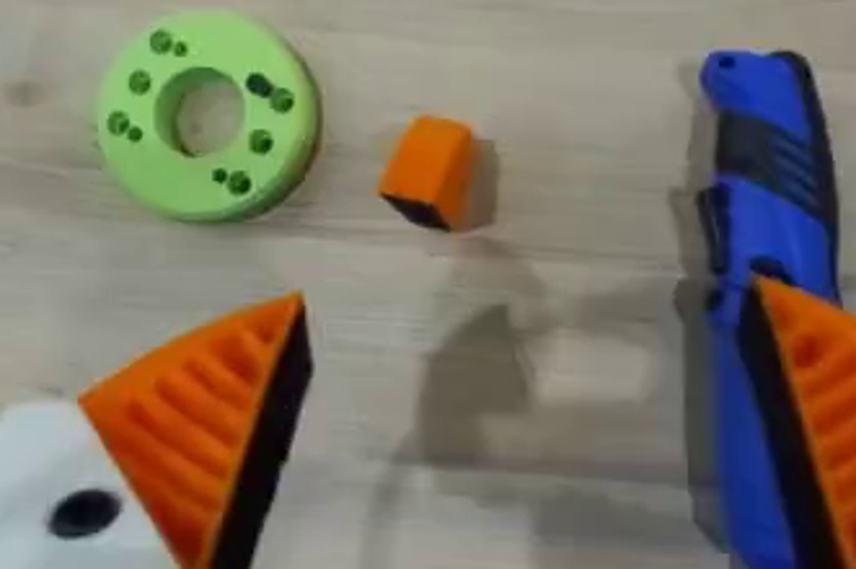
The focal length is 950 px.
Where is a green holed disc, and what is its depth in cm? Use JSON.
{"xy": [223, 184], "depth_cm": 39.1}
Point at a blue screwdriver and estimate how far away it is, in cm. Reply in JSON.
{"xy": [769, 197], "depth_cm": 36.3}
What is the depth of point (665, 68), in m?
0.406
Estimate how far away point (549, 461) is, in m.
0.394
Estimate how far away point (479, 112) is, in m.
0.408
